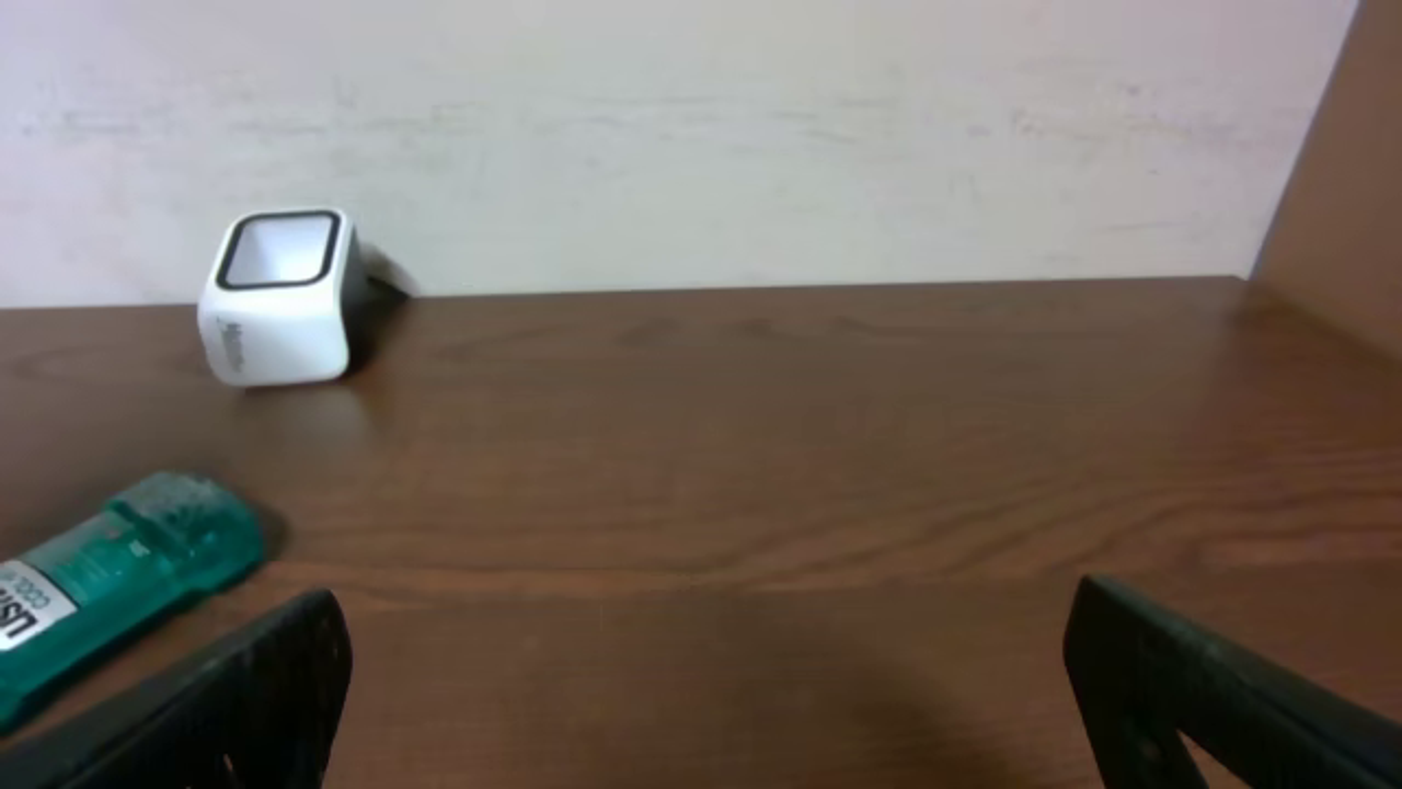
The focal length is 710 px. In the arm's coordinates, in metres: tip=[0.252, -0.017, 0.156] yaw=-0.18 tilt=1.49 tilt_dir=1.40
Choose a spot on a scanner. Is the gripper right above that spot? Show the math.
Scanner: pixel (277, 296)
Going straight down, the gripper lands: below the picture
Error right in the picture ≈ -0.269 m
Error up in the picture ≈ 0.350 m
Picture right, in the arm's axes = (cos(yaw), sin(yaw)) = (cos(-0.18), sin(-0.18)) = (0.984, -0.179)
Picture up, in the arm's axes = (-sin(yaw), cos(yaw)) = (0.179, 0.984)
Move = error right × picture right + error up × picture up = -0.269 × (0.984, -0.179) + 0.350 × (0.179, 0.984) = (-0.202, 0.393) m
New position = tip + move = (0.252, -0.017) + (-0.202, 0.393) = (0.050, 0.376) m
Length of the move = √((-0.202)² + 0.393²) = 0.442 m
Lined up (within 0.02 m)? 0.442 ≥ 0.02, so no
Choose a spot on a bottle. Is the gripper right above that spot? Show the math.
Bottle: pixel (110, 579)
Going straight down, the gripper lands: below the picture
Error right in the picture ≈ -0.238 m
Error up in the picture ≈ 0.142 m
Picture right, in the arm's axes = (cos(yaw), sin(yaw)) = (cos(-0.18), sin(-0.18)) = (0.984, -0.179)
Picture up, in the arm's axes = (-sin(yaw), cos(yaw)) = (0.179, 0.984)
Move = error right × picture right + error up × picture up = -0.238 × (0.984, -0.179) + 0.142 × (0.179, 0.984) = (-0.209, 0.182) m
New position = tip + move = (0.252, -0.017) + (-0.209, 0.182) = (0.043, 0.165) m
Length of the move = √((-0.209)² + 0.182²) = 0.277 m
Lined up (within 0.02 m)? 0.277 ≥ 0.02, so no
